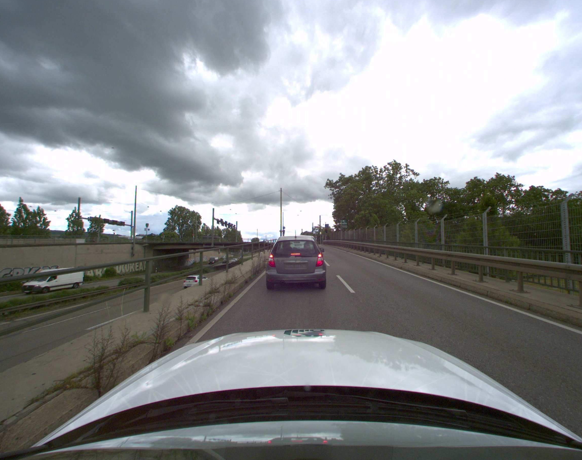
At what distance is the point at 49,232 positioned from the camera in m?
46.0

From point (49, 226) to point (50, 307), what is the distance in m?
36.7

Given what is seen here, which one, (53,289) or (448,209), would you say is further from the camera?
(448,209)

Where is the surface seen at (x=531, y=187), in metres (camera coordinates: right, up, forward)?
(55.77, 9.68, 54.84)

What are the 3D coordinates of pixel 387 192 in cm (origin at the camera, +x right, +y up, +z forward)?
(1492, 559, 3716)

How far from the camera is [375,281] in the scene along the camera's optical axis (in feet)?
26.8

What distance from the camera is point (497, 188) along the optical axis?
53558 millimetres

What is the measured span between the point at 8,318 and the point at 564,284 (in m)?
27.5

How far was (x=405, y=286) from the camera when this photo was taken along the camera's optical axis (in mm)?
7255

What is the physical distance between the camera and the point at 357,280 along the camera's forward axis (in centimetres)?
858

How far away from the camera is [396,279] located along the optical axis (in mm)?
8448

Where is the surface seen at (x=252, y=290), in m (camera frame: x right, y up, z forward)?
(-1.06, -1.71, 7.05)

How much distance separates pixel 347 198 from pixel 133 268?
45.9m

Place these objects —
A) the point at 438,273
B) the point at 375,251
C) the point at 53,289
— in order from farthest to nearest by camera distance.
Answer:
the point at 53,289 → the point at 375,251 → the point at 438,273

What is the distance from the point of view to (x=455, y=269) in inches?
366

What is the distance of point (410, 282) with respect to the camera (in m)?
7.71

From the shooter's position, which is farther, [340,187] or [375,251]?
[340,187]

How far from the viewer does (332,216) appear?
45.0 meters

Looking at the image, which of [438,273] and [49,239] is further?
[49,239]

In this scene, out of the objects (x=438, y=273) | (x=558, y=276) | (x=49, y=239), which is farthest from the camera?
(x=49, y=239)

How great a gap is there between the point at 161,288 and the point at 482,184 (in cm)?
7051

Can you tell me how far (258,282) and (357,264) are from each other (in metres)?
6.84

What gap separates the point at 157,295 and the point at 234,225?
52073 mm
